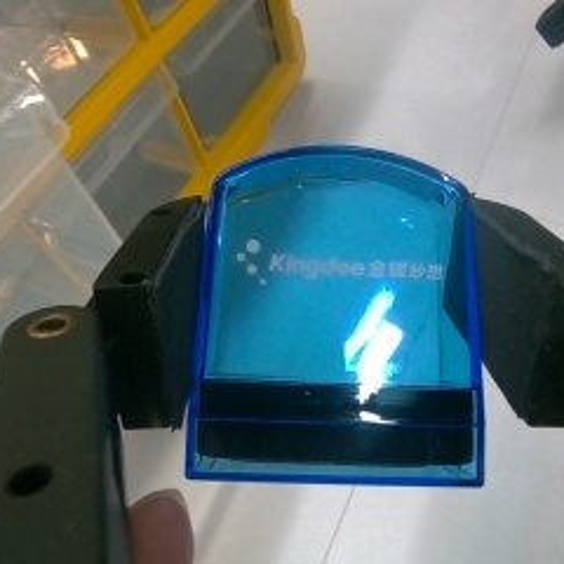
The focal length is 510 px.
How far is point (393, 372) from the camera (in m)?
0.093
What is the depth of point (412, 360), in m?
0.093
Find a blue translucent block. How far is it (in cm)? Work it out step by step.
Pixel: (337, 393)
Endpoints: (334, 480), (343, 149)
Apparent size = √((343 − 334)² + (480 − 149)²) = 331 px
Real size ≈ 6.3 cm
Depth = focal length × real size / apparent size = 510 × 6.3 / 331 = 9.7 cm
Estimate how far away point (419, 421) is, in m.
0.091
